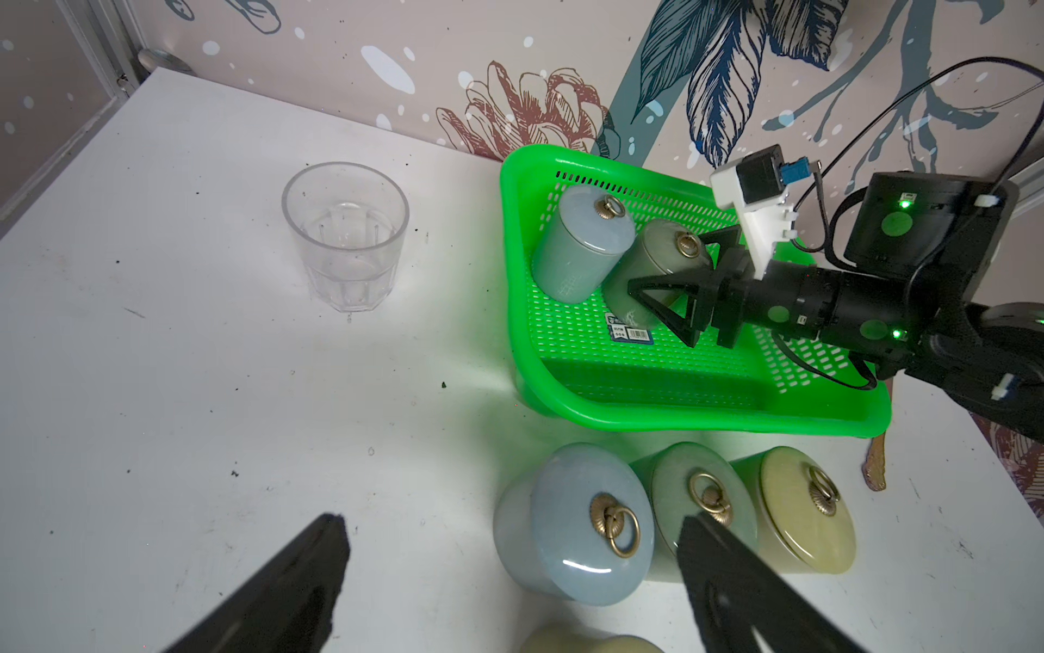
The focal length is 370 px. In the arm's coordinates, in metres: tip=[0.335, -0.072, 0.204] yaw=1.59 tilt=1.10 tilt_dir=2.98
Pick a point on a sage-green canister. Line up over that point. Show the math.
Sage-green canister: at (656, 257)
Where the gripper would land: (425, 563)
Gap right in the image ≈ 0.164 m
Gap up in the image ≈ 0.216 m
Image right, in the arm's axes = (cos(yaw), sin(yaw)) = (cos(1.59), sin(1.59)) = (-0.019, 1.000)
Image up, in the arm's axes = (-sin(yaw), cos(yaw)) = (-1.000, -0.019)
Move = gap right × image right + gap up × image up = 0.164 × (-0.019, 1.000) + 0.216 × (-1.000, -0.019) = (-0.219, 0.160) m
New position = tip + move = (0.335, -0.072) + (-0.219, 0.160) = (0.116, 0.088) m
Distance to move = √((-0.219)² + 0.160²) = 0.271 m
Lined up before the move (within 0.02 m)? 0.271 ≥ 0.02, so no
